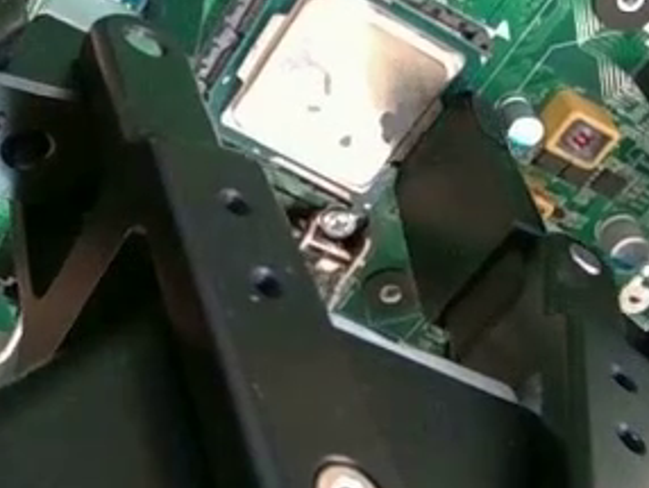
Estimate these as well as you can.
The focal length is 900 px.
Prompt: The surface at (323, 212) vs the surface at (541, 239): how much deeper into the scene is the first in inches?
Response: Roughly 1.9 inches.

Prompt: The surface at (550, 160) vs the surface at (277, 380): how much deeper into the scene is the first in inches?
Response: Roughly 3.8 inches.

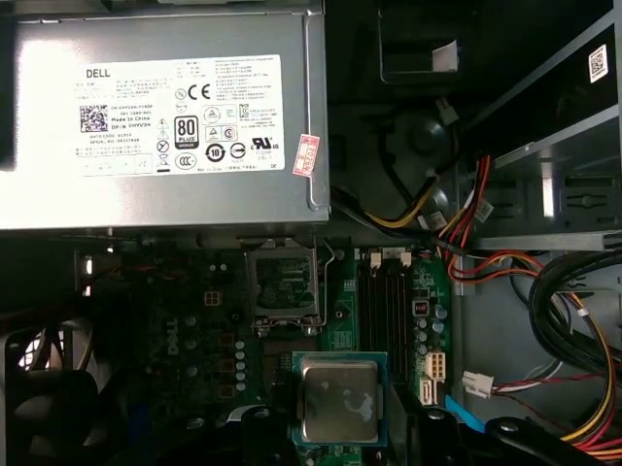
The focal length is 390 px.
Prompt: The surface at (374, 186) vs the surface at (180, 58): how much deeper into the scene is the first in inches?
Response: Roughly 6.0 inches.

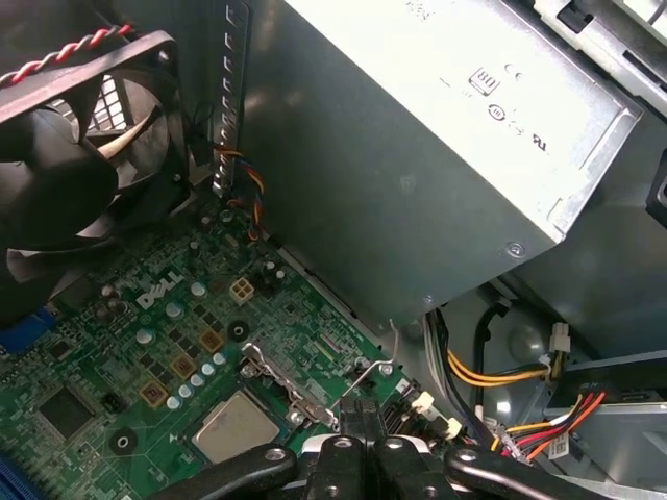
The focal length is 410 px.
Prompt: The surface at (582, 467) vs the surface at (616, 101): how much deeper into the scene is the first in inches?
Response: Roughly 3.9 inches.

